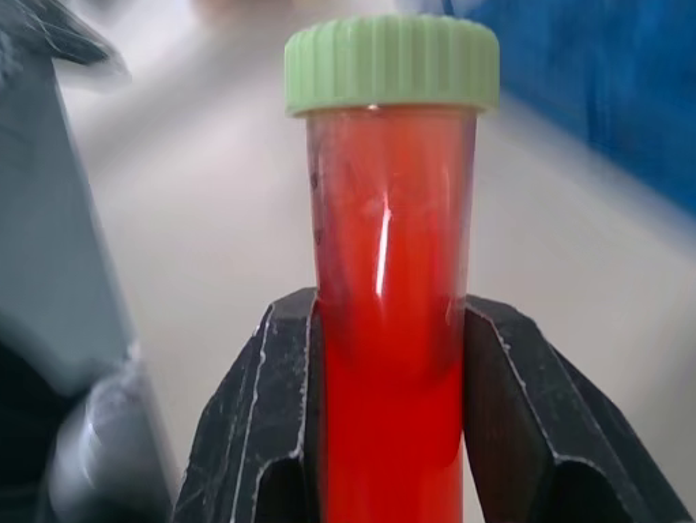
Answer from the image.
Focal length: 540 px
* **true distance the spot at (320,176) to the spot at (564,364):** 0.042 m
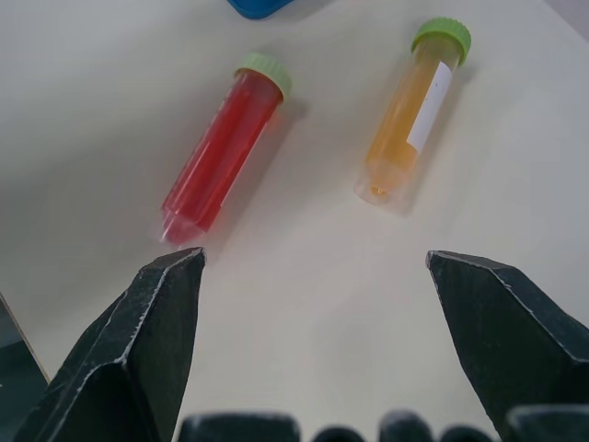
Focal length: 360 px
* **true distance the spot at (496,301) to the spot at (511,335):** 0.007 m
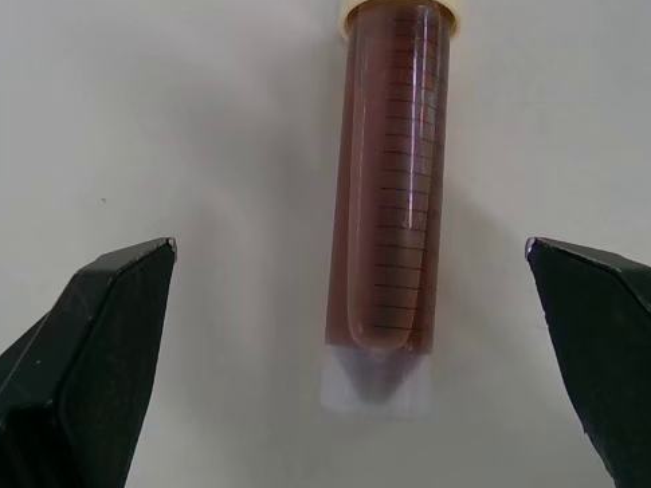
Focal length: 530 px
* **true distance the spot at (63,404) to the spot at (616,264):** 0.078 m
